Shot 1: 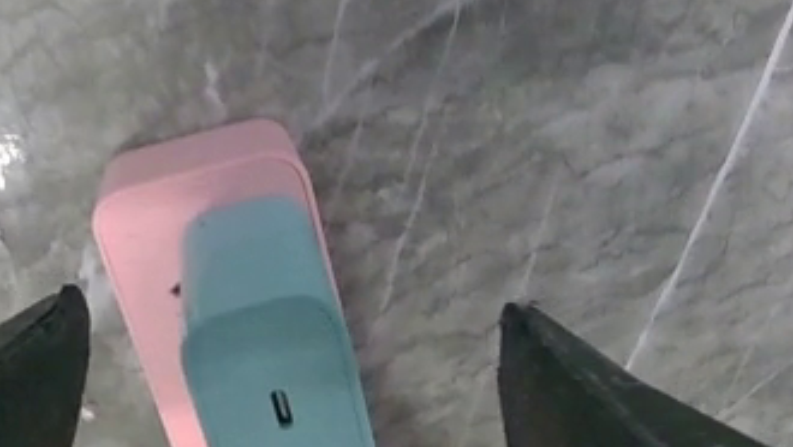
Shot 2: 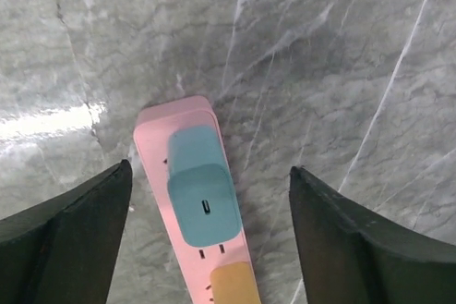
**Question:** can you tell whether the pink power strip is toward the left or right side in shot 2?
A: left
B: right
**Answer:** A

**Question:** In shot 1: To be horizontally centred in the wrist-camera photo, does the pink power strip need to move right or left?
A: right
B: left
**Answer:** A

